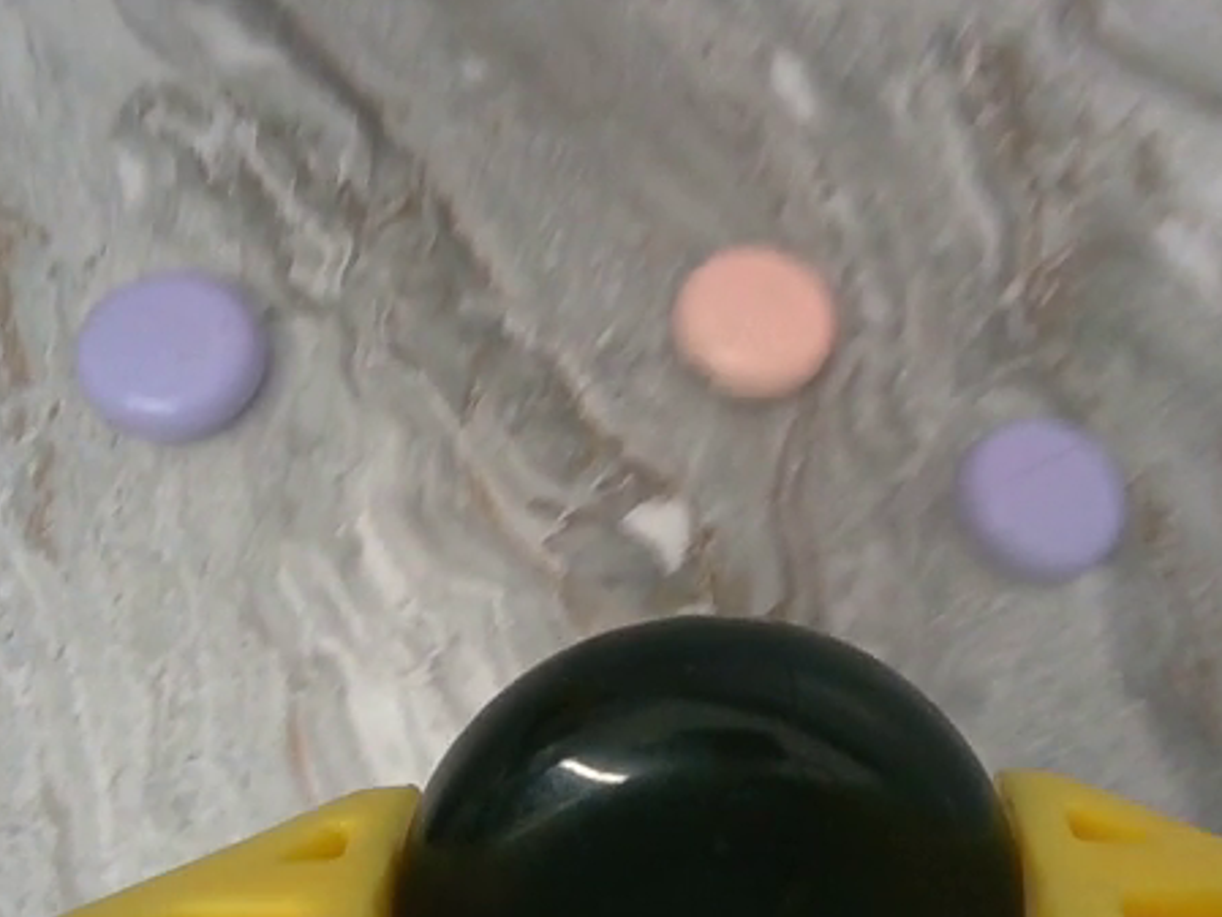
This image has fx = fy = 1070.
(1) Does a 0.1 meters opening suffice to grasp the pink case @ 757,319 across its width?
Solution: yes
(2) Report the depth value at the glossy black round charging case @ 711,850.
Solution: 0.072 meters
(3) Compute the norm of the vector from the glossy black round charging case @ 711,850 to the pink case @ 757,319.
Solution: 0.257 meters
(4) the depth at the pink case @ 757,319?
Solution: 0.320 meters
